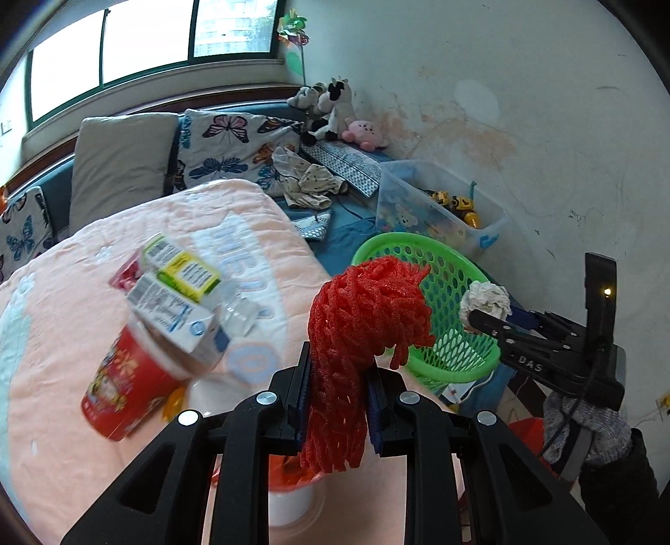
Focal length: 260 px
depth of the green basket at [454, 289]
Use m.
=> 0.455 m
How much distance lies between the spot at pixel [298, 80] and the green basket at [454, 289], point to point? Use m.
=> 1.692 m
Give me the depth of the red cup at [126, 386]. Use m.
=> 0.151 m
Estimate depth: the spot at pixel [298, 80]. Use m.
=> 1.315 m
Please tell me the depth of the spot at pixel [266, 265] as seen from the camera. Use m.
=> 0.352 m
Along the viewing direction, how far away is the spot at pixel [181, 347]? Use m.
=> 0.192 m
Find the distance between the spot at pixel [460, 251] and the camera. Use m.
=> 0.717 m
